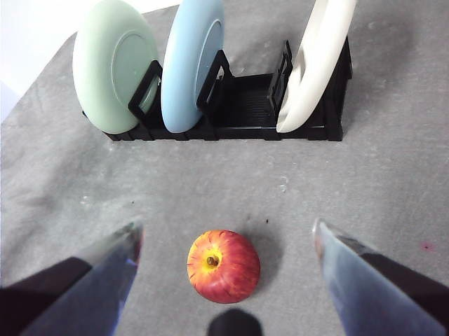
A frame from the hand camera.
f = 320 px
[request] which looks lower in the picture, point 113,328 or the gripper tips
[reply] Point 113,328.
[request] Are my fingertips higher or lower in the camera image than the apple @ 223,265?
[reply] Higher.
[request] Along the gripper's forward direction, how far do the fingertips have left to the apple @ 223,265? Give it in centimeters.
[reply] 12.6 cm forward.
